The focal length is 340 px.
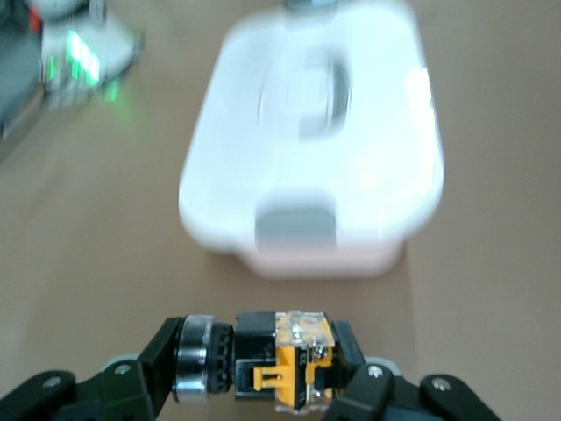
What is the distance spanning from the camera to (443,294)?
1.213ft

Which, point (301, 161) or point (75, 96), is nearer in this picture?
point (301, 161)

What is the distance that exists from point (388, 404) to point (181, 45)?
868 mm

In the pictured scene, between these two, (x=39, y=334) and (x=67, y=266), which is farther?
(x=67, y=266)

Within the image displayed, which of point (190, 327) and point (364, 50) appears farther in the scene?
point (364, 50)

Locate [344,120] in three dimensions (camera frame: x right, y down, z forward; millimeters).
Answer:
(62, -91, 338)

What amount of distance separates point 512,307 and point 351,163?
230 mm

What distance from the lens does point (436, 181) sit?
272mm

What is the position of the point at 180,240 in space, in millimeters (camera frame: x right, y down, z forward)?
(-147, 41, 485)

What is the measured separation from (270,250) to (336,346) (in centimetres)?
17.7

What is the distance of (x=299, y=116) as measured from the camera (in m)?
0.36

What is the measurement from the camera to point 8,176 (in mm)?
660

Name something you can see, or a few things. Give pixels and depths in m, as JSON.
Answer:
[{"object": "box", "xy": [320, 140], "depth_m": 0.332}, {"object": "switch", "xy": [285, 358], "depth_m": 0.130}]

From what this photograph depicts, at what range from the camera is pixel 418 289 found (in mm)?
378

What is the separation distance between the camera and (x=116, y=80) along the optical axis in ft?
2.53

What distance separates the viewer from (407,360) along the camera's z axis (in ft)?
1.12

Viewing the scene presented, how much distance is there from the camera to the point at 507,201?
0.41 m

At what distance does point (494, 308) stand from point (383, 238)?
0.588ft
